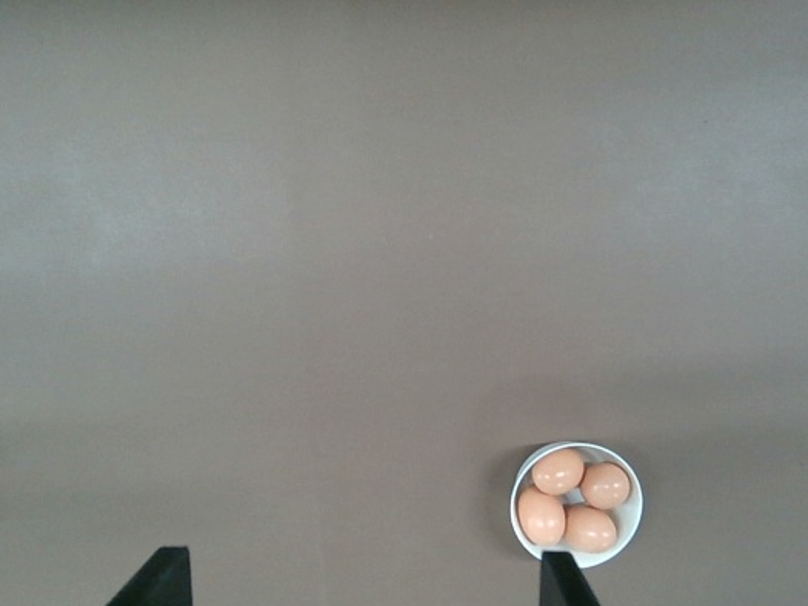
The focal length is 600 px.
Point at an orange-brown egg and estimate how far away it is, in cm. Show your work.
Pixel: (588, 532)
Endpoints: (565, 528), (616, 528)
Size in pixels = 616 - 565 = 51 px
Actual size ≈ 4.4 cm
Depth = focal length · actual size / size in pixels = 600 · 4.4 / 51 = 51.8 cm
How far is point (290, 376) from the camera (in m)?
0.558
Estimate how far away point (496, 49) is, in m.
0.518
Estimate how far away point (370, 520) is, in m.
0.576
